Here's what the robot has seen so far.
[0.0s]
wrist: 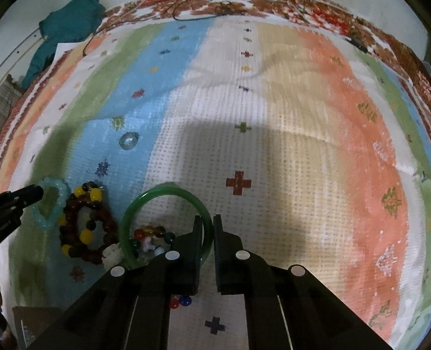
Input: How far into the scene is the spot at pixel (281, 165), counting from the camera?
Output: 14.7 centimetres.
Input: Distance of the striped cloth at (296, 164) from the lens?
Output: 14.7 centimetres.
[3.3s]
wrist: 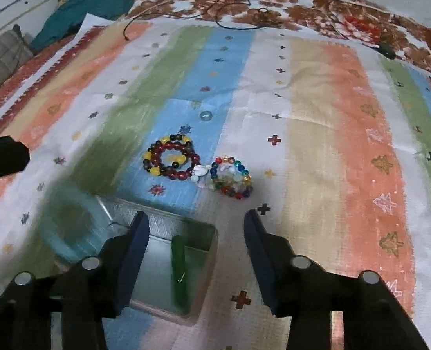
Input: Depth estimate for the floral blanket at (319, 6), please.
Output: 66.2 centimetres.
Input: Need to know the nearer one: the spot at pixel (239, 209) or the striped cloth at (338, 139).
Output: The spot at pixel (239, 209).
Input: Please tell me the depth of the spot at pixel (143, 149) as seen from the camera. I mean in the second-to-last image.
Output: 16.4 centimetres.
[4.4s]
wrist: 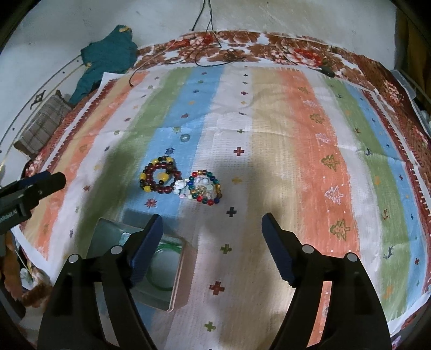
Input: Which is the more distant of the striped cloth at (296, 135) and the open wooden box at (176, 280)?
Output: The striped cloth.
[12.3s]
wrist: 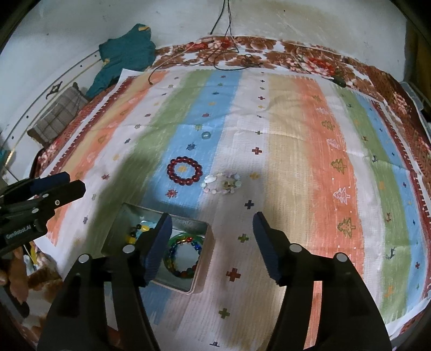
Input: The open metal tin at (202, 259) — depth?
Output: 17.9 centimetres.
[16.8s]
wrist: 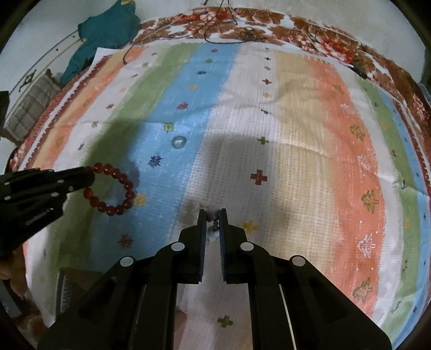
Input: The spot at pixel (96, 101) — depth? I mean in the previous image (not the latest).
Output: 62.3 centimetres.
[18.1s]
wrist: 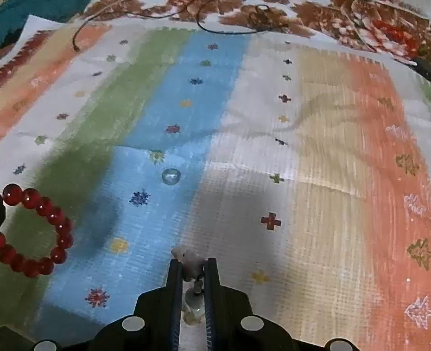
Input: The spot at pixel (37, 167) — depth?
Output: 32.7 centimetres.
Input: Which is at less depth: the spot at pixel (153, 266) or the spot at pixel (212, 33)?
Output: The spot at pixel (153, 266).
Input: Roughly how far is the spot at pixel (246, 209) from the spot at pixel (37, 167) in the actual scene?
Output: 27.5 centimetres.
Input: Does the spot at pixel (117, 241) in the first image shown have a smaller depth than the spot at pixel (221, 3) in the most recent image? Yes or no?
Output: Yes.
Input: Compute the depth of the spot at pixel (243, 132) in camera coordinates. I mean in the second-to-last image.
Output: 22.6 centimetres.
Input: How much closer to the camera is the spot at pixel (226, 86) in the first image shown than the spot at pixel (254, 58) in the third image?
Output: 36.4 centimetres.
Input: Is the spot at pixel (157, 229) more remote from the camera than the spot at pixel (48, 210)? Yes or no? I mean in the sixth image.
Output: Yes.
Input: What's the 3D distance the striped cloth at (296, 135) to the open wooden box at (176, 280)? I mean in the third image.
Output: 33.6 centimetres.
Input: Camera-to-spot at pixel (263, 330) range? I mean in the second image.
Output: 20.0 centimetres.
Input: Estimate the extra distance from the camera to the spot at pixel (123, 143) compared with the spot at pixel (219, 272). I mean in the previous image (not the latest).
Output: 8.7 centimetres.
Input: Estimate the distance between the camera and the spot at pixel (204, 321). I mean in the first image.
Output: 9.9 centimetres.
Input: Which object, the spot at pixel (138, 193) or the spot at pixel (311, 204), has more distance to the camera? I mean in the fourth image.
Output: The spot at pixel (138, 193).
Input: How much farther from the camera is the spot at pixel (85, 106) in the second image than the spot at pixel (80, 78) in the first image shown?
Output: 17.2 centimetres.
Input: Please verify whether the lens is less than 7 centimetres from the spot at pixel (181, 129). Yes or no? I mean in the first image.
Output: No.
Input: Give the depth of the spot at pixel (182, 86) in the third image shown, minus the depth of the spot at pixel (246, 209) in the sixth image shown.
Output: 18.1 centimetres.
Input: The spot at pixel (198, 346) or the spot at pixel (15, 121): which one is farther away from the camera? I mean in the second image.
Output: The spot at pixel (15, 121).
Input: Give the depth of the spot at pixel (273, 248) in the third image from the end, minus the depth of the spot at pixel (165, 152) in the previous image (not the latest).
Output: -14.8 centimetres.
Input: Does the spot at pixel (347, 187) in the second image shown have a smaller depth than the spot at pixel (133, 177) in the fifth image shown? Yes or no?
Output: No.
